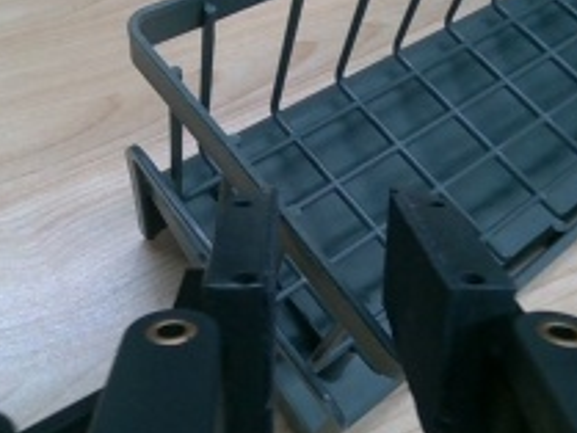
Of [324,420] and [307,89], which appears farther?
[307,89]

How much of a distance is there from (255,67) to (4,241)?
0.124 m

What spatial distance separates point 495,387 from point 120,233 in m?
0.160

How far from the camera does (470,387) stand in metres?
0.079

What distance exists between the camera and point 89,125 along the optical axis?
0.230 m

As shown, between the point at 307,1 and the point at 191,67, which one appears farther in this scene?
the point at 307,1

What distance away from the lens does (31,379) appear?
0.184 metres

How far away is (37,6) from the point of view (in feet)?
0.836

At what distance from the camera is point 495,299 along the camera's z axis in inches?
2.97

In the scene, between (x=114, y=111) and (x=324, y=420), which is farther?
(x=114, y=111)

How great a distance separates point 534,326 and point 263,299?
0.108ft

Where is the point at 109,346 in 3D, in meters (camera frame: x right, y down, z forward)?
(-0.058, 0.042, 0.193)

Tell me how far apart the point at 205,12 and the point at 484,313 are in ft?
0.269

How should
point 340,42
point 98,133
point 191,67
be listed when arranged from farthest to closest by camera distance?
point 340,42, point 191,67, point 98,133

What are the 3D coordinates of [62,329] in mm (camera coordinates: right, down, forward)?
(-73, 37, 193)

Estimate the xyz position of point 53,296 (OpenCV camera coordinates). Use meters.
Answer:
(-0.078, 0.026, 0.197)

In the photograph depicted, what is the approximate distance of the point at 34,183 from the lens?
215 mm

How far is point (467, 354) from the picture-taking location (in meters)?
0.077

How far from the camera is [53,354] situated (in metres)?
0.188

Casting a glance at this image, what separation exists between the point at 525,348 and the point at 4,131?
0.690 ft

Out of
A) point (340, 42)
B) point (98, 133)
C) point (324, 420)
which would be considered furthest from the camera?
point (340, 42)

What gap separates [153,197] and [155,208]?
1.8 cm

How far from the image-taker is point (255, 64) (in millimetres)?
259
